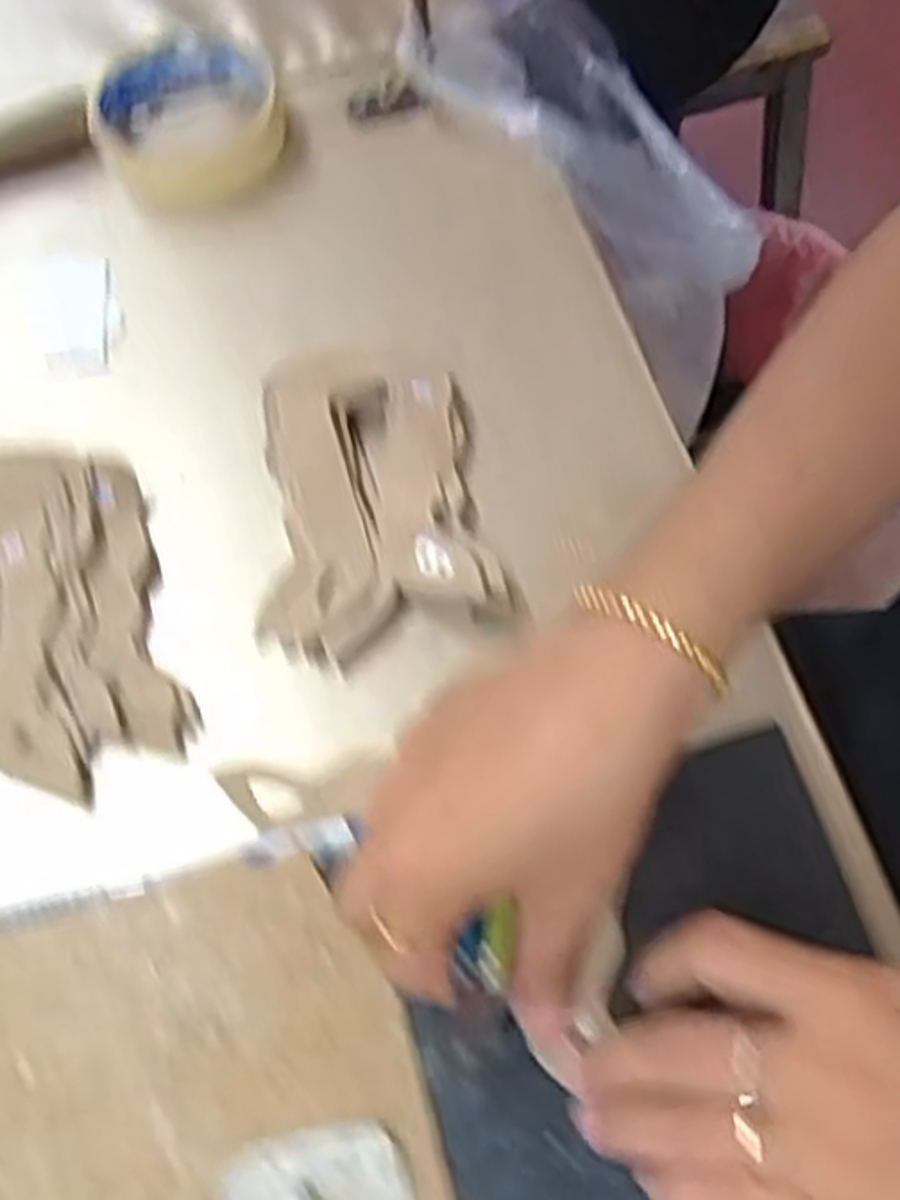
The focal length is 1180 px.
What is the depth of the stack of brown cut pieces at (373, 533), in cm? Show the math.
Edges: (342, 354), (342, 673)
Physical size ≈ 12.5 cm
Size in the image = 673 - 354 = 319 px
Distance = focal length · physical size / size in the image = 1180 · 12.5 / 319 = 46.2 cm
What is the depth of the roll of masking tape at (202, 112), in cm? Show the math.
Edges: (88, 123), (290, 123)
Physical size ≈ 9.6 cm
Size in the image = 290 - 88 = 202 px
Distance = focal length · physical size / size in the image = 1180 · 9.6 / 202 = 56.1 cm
